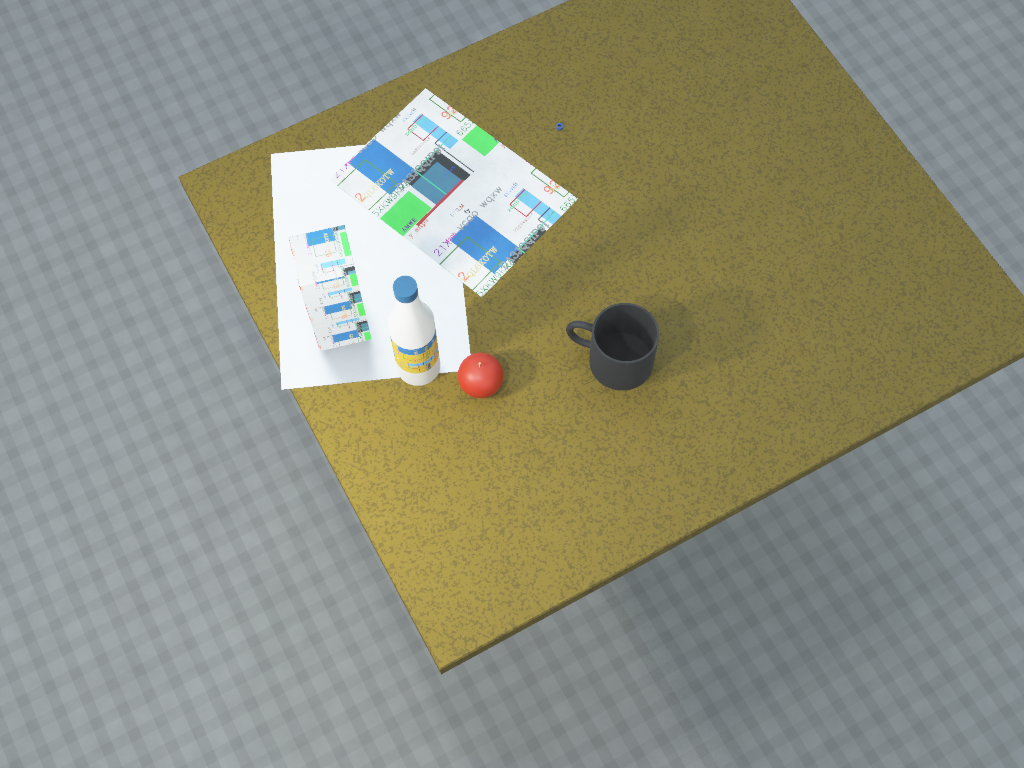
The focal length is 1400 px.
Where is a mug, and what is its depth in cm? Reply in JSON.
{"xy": [620, 343], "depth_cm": 191.8}
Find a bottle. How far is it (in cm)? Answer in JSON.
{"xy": [413, 334], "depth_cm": 176.5}
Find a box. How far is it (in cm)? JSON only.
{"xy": [330, 287], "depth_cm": 177.1}
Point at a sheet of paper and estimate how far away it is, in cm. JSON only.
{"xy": [453, 191], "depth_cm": 202.4}
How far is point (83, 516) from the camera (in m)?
2.585
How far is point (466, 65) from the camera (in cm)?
211.5
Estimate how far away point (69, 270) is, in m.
2.796
